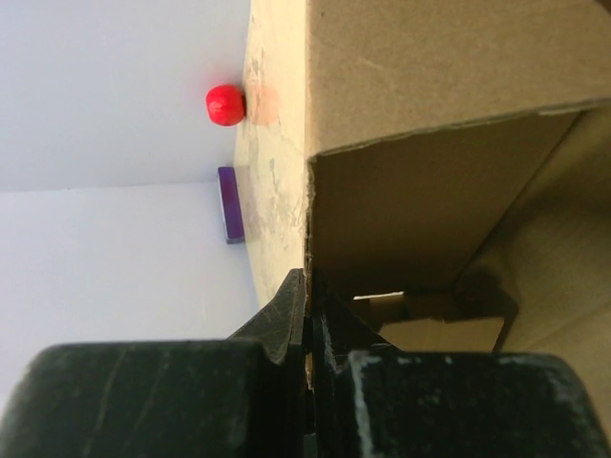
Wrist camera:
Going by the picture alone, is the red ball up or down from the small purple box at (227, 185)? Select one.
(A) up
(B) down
(A)
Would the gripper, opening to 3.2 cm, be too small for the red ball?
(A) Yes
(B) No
(A)
